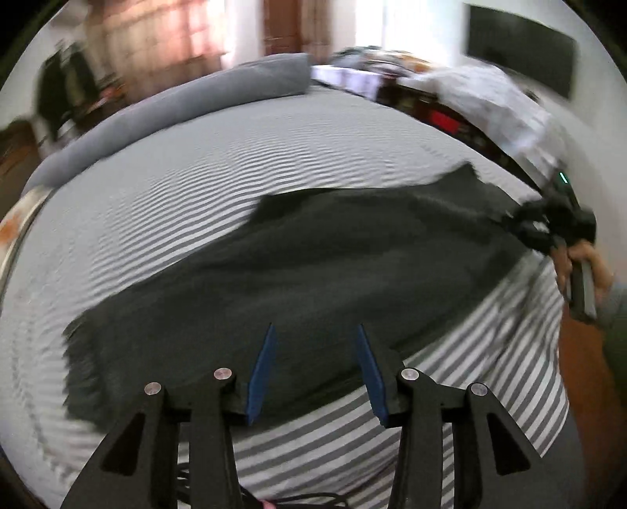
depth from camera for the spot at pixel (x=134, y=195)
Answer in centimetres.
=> 39.0 centimetres.
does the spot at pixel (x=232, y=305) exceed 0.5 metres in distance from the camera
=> No.
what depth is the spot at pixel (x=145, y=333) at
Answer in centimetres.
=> 20.8 centimetres.
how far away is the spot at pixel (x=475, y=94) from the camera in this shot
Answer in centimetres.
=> 100.2 centimetres.
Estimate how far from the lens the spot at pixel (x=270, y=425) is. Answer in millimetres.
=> 163 millimetres.
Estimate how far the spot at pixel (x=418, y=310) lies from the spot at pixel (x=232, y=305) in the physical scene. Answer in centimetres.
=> 19.1 centimetres.
